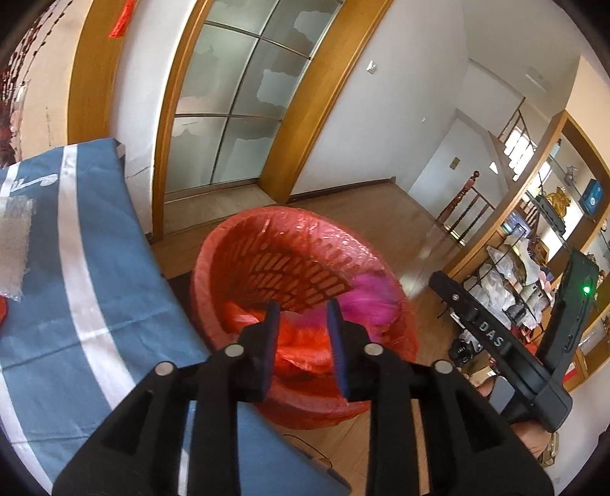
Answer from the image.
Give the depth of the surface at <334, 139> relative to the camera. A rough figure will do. approx. 5 ft
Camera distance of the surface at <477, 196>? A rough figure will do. approx. 9 ft
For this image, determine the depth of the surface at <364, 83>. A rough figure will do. approx. 4 ft
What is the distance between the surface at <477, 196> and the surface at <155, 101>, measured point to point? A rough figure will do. approx. 13 ft
